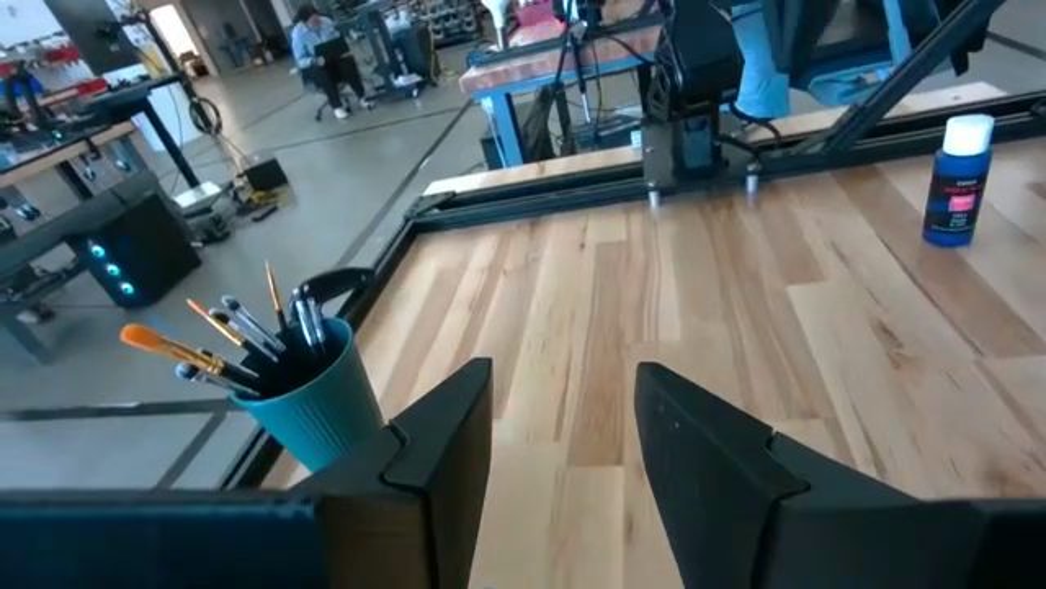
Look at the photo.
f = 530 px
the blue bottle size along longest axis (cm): 10
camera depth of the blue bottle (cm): 39
